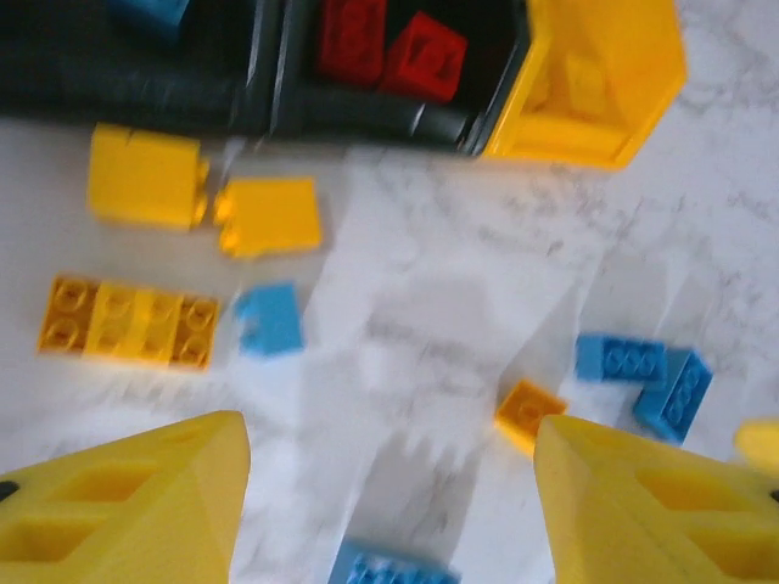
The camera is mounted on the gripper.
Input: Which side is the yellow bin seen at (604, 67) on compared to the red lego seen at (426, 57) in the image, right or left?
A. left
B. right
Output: B
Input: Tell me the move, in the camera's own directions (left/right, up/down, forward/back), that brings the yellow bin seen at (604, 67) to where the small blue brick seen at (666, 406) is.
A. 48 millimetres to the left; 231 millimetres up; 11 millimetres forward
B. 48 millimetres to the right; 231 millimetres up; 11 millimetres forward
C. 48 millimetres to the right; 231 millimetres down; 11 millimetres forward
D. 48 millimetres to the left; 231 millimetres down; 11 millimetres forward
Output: C
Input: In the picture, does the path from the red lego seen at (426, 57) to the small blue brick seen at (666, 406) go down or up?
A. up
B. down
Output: B
